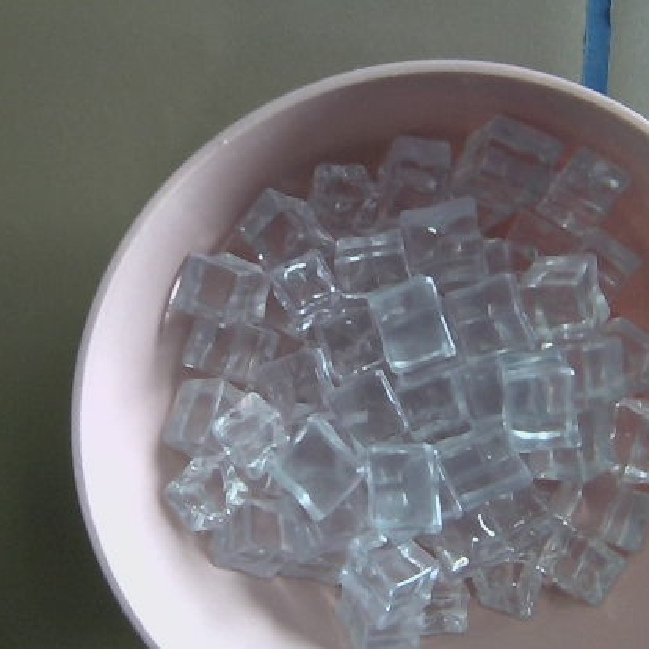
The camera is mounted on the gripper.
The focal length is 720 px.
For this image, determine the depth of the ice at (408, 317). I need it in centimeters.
21.9 cm or so.

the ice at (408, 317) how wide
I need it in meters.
It measures about 0.019 m.

